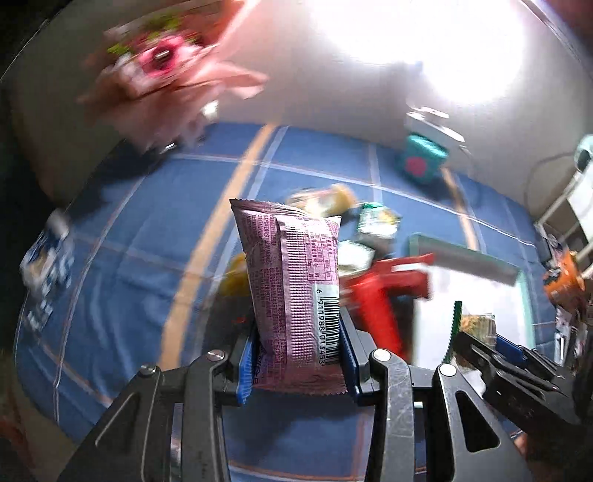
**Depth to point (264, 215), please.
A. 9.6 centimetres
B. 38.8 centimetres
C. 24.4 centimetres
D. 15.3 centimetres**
A. 9.6 centimetres

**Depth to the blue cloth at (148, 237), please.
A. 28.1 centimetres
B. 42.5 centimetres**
A. 28.1 centimetres

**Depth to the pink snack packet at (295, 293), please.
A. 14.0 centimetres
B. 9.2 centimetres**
B. 9.2 centimetres

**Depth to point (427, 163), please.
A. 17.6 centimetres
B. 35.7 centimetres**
B. 35.7 centimetres

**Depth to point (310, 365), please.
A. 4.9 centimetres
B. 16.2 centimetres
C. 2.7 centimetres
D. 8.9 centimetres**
D. 8.9 centimetres

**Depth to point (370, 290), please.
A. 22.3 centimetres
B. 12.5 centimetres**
A. 22.3 centimetres

